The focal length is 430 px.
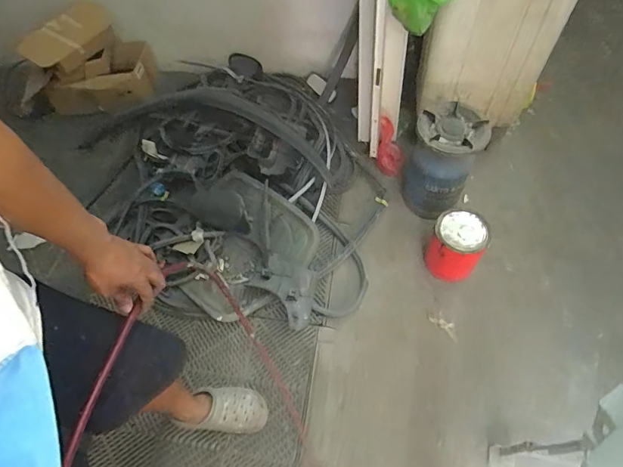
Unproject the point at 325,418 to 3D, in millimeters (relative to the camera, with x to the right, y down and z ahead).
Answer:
(39, 524, 1211)

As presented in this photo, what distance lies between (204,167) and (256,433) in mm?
949

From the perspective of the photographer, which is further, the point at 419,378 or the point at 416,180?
the point at 416,180

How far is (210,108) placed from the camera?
1.662 m

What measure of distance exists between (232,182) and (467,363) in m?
0.945

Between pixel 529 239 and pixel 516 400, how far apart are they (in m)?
0.573

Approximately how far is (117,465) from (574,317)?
4.753ft

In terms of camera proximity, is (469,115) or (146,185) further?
(146,185)

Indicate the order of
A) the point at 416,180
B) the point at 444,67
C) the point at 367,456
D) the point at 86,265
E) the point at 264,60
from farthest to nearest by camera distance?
the point at 264,60 > the point at 416,180 > the point at 444,67 > the point at 367,456 > the point at 86,265

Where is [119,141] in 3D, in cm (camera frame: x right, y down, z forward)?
(-80.2, -38.4, 177.3)

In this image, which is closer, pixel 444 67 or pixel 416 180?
pixel 444 67

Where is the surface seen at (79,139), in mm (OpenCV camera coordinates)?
(-982, -398, 1793)

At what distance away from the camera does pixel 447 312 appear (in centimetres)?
137.8

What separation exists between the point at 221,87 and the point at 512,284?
135.6 centimetres

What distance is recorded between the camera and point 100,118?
1811 mm

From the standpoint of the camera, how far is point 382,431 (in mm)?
1168

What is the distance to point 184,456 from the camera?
119.4 centimetres

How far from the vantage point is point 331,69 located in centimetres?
177.8

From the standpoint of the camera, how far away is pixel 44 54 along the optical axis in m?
1.709

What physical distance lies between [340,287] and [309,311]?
6.54 inches

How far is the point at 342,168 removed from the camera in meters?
1.660

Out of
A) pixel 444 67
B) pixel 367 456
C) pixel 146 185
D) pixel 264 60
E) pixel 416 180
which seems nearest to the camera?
pixel 367 456

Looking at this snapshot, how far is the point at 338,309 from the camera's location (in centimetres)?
137.3
